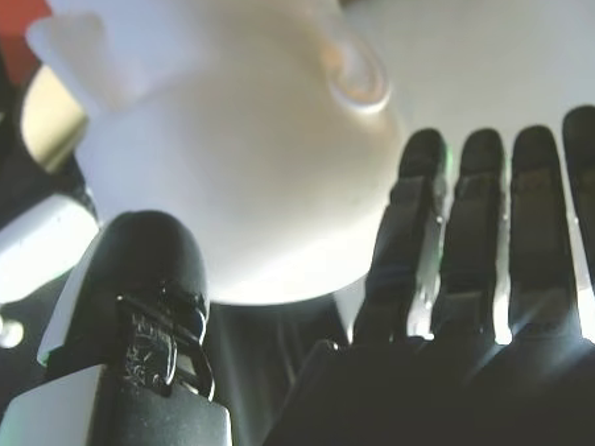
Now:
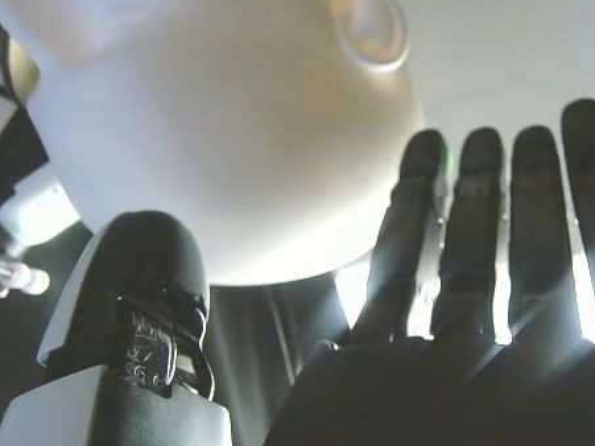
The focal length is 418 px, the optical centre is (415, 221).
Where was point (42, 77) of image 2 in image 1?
[91, 122]
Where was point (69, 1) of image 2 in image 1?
[116, 63]
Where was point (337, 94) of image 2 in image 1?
[328, 130]
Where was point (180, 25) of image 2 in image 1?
[201, 77]
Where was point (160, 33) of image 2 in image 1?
[185, 84]
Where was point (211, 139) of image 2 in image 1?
[223, 166]
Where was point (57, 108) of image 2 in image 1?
[100, 146]
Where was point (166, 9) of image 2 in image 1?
[191, 66]
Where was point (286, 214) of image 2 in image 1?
[286, 231]
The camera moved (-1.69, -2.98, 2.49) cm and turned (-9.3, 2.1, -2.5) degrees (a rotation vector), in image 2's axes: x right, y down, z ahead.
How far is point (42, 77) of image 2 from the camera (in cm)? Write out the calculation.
Same point in image 1: (91, 122)
Lens distortion: too large to triangulate
Depth ≈ 15.7 cm
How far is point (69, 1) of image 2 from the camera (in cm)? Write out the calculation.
Same point in image 1: (116, 63)
Lens distortion: too large to triangulate
Depth ≈ 14.8 cm
